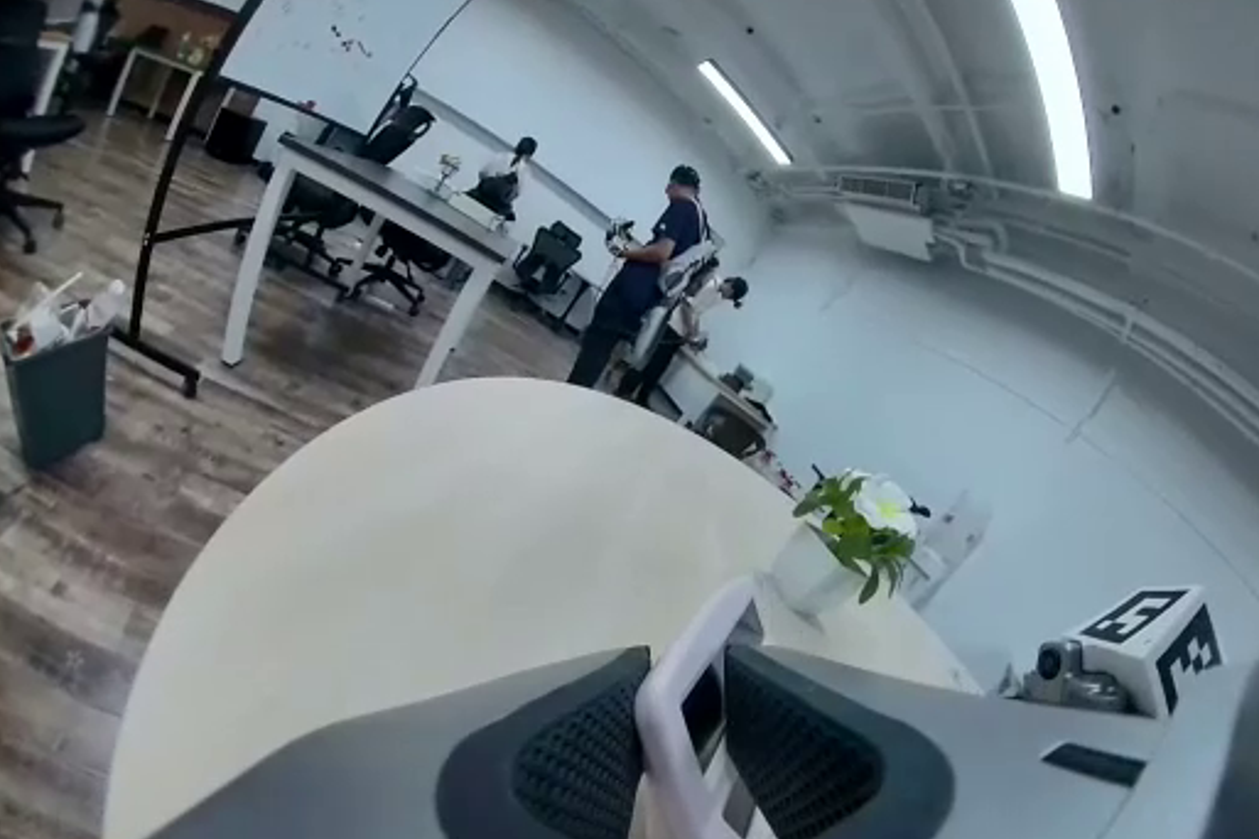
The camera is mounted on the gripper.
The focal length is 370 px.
(1) Measured side to side, is the small potted white flower seen at column 857, row 536 larger than 0.23 meters?
Solution: No.
